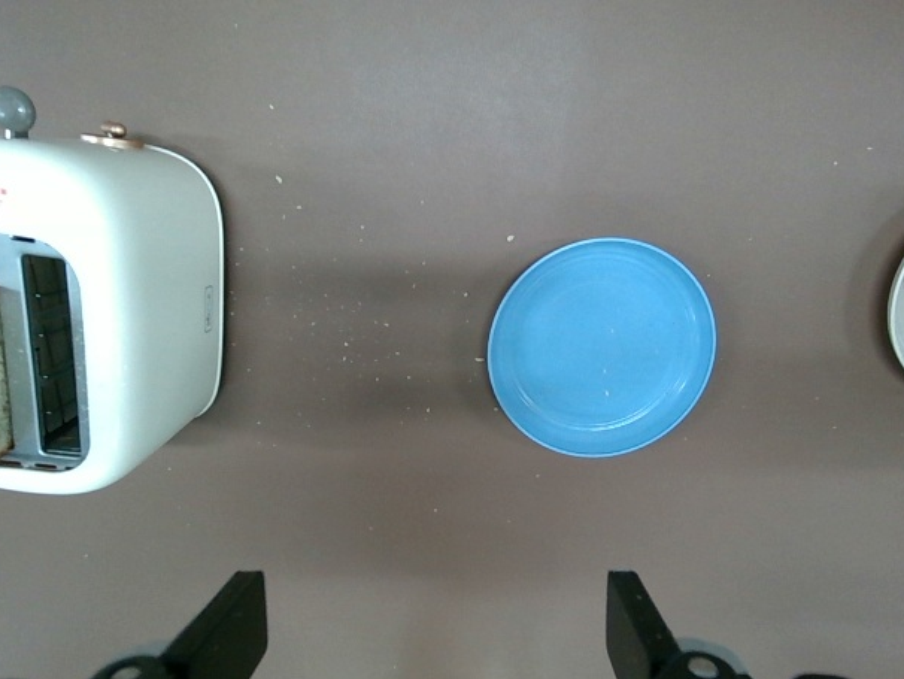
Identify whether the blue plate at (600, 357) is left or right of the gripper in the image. right
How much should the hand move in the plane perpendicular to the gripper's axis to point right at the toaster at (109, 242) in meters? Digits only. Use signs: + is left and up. +0.202, +0.118
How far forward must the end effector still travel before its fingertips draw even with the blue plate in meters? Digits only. 0.363
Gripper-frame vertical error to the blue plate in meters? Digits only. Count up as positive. +0.037
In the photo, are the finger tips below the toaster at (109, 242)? yes
